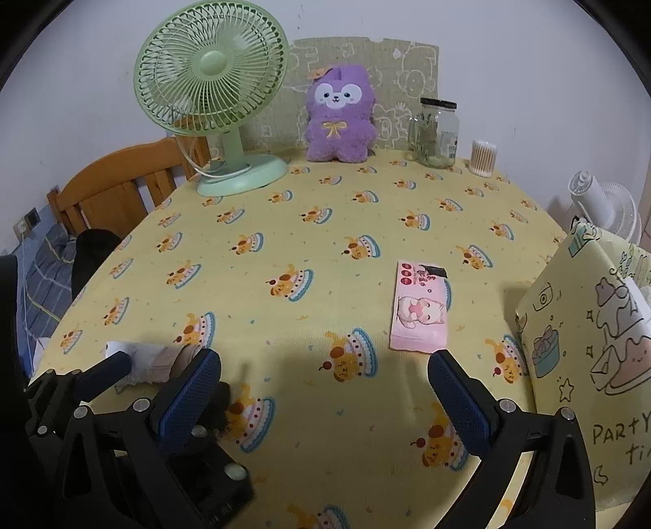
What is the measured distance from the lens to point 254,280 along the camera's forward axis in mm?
215

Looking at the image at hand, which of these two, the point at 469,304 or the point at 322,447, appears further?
the point at 469,304

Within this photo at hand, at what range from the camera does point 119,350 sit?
0.136m

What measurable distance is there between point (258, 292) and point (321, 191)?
201 mm

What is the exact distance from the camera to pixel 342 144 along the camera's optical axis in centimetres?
41.5

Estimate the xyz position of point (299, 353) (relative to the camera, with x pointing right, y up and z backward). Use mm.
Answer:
(-16, -48, -160)

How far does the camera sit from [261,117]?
48.4cm

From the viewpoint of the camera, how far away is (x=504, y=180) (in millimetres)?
397

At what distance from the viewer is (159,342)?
16.8cm

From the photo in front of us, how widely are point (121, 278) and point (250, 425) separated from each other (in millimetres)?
245

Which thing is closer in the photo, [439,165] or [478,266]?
[478,266]

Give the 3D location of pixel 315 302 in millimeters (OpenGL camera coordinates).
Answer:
(-6, -17, -191)

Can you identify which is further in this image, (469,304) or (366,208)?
(366,208)

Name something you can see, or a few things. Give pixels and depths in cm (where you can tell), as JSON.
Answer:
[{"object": "pink tissue pack", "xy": [420, 309], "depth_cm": 16.7}, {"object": "purple plush", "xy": [340, 114], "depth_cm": 38.4}, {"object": "white fan", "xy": [605, 208]}, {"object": "glass jar", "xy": [434, 134]}, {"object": "green fan", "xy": [216, 118], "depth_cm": 26.6}, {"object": "yellow patterned fabric box", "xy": [589, 324]}]

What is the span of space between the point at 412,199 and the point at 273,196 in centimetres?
19.6

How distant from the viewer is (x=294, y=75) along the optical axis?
411 millimetres

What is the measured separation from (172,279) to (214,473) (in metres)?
0.208

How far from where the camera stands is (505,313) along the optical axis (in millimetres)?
167
